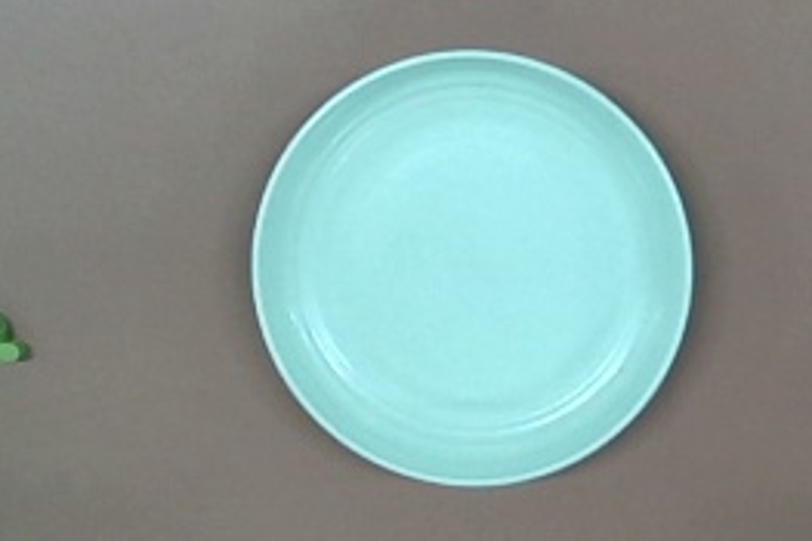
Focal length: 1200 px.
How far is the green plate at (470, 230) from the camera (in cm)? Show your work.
True size ~ 19.7 cm
Edge pixels: (254, 268), (690, 268)
Size in the image = 690 - 254 = 436 px
Depth = focal length * true size / size in the image = 1200 * 19.7 / 436 = 54.2 cm
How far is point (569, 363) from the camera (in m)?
0.558
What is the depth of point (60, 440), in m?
0.583
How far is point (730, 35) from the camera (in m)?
0.541
